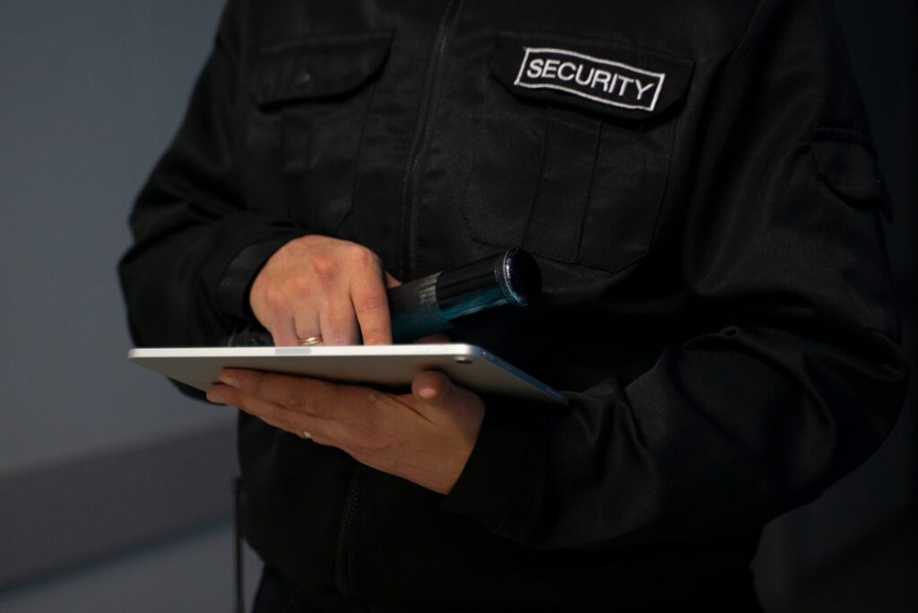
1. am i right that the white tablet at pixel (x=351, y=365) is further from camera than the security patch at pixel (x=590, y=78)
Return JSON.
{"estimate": false}
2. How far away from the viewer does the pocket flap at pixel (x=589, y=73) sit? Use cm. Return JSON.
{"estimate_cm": 103.6}
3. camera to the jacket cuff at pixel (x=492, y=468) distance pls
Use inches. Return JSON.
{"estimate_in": 36.0}
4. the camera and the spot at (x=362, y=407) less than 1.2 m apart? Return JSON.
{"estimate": true}
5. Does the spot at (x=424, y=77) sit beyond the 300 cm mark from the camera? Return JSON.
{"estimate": false}
